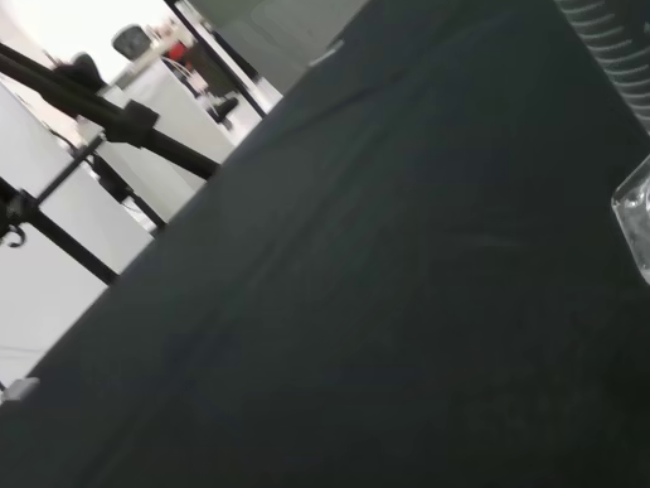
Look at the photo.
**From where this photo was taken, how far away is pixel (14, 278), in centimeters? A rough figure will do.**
Looks like 213 centimeters.

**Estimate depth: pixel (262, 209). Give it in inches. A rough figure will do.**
Roughly 19 inches.

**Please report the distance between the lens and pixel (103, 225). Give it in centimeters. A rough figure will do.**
Its depth is about 265 centimeters.

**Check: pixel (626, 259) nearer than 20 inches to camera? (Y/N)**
Y.

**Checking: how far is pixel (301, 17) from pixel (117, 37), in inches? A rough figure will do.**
Close to 154 inches.

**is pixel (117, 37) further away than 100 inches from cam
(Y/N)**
Y.

